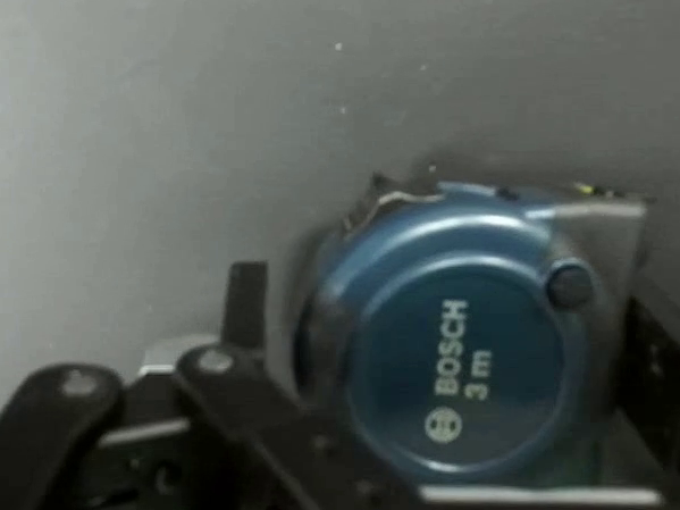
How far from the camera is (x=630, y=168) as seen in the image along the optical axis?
0.174m

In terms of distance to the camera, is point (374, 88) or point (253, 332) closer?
point (253, 332)

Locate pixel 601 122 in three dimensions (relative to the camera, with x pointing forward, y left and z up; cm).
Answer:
(17.2, -5.3, 2.7)

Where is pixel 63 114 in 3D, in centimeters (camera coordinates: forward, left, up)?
(17.2, 5.9, 3.0)

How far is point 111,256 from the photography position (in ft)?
0.586

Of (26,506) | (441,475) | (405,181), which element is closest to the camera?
(26,506)

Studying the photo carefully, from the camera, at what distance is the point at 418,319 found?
0.482ft

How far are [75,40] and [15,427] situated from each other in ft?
0.309

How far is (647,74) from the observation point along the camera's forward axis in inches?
6.69

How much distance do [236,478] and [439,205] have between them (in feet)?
0.208

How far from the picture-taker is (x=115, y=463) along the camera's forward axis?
0.366ft

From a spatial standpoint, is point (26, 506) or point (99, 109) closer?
point (26, 506)

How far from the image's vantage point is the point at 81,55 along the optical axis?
0.554 ft

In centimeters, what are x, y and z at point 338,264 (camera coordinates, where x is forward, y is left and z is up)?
(14.7, 0.0, -0.2)

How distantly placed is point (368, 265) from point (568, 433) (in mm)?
47

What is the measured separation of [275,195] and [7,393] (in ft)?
0.251

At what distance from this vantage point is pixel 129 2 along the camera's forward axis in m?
0.167

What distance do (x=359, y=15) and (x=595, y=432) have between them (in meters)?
0.092

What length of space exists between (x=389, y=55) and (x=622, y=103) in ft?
0.157

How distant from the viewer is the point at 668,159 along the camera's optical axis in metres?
0.174

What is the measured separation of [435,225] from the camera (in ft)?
0.473

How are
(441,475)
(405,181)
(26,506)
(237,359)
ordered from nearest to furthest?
(26,506)
(237,359)
(441,475)
(405,181)
